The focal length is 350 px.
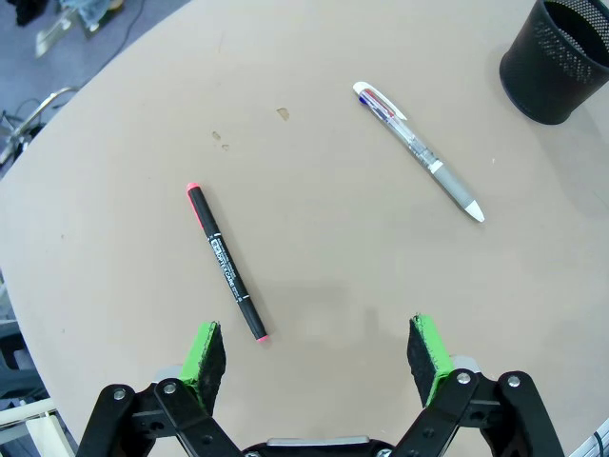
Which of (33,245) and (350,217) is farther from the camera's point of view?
(33,245)

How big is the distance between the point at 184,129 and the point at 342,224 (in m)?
0.158

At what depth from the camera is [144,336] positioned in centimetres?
26.1

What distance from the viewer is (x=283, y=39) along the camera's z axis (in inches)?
10.71

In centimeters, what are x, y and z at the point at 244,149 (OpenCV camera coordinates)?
(-4.7, -6.6, 26.5)

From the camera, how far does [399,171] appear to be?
245 millimetres

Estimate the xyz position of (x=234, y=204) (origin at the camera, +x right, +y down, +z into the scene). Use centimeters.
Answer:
(-5.3, -2.2, 26.1)

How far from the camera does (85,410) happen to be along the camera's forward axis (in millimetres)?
264

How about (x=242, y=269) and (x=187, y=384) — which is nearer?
(x=187, y=384)

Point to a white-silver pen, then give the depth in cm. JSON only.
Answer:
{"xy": [420, 150], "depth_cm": 23.8}

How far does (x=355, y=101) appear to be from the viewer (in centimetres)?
25.6

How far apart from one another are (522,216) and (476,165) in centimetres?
5.4

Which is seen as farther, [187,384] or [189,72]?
[189,72]

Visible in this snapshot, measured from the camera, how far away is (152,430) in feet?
0.297

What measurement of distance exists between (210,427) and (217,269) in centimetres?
18.6

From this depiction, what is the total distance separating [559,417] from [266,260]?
282mm

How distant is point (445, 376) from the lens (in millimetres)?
98

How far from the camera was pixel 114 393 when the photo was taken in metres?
0.089
